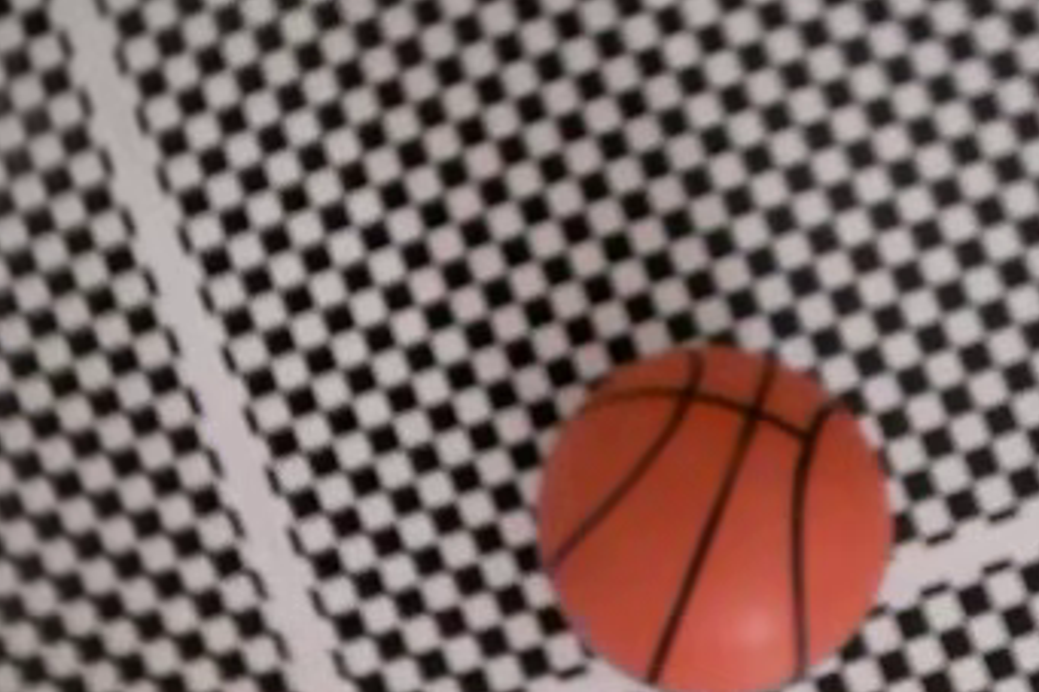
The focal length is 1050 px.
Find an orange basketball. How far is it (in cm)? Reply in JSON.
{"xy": [717, 495], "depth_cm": 15.8}
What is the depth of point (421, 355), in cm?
22.1
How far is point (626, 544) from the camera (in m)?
0.163
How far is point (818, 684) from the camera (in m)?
0.209
